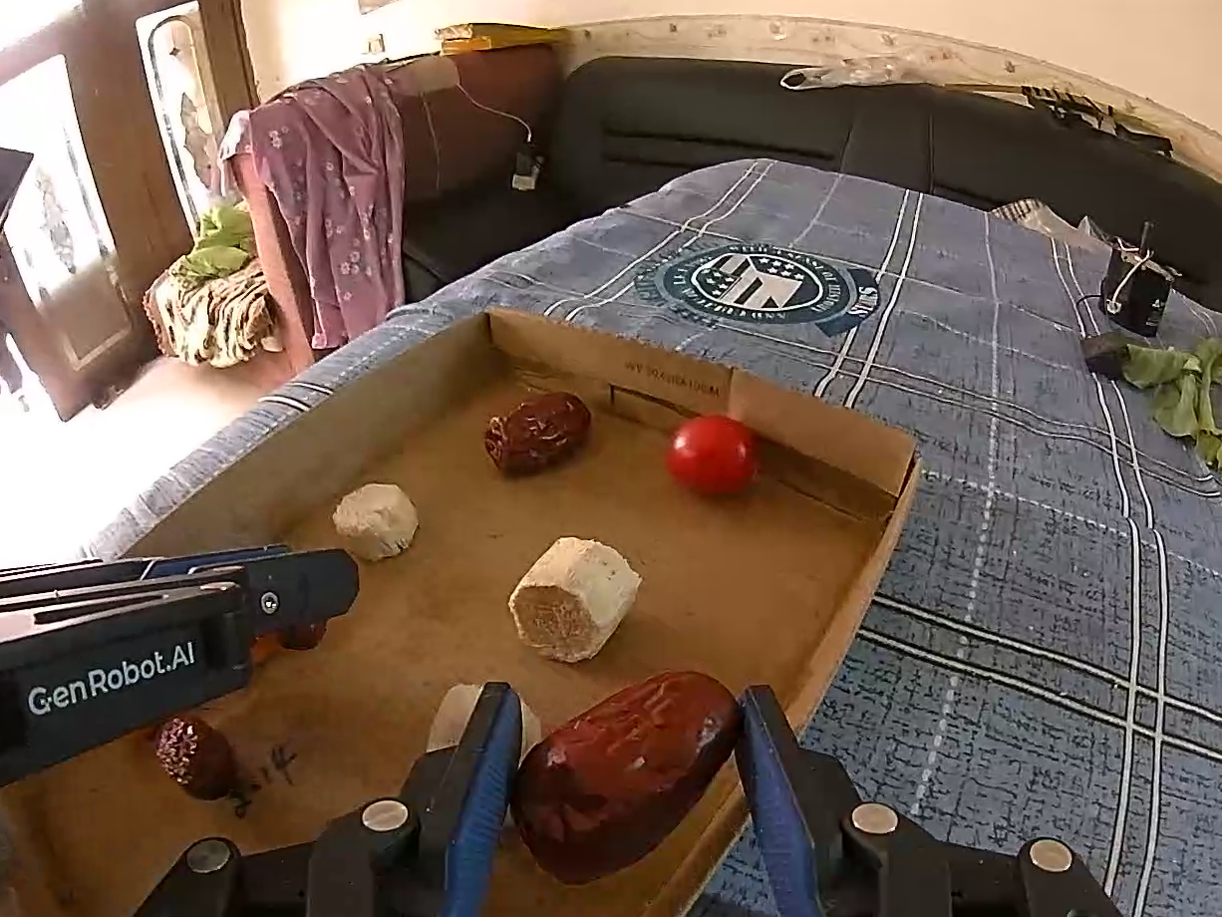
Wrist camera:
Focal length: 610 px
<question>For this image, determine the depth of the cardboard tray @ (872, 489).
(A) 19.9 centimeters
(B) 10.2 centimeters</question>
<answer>(A) 19.9 centimeters</answer>
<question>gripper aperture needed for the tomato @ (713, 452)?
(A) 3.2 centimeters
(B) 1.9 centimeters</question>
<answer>(A) 3.2 centimeters</answer>
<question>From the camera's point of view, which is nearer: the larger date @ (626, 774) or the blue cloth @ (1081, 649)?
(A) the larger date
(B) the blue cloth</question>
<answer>(A) the larger date</answer>
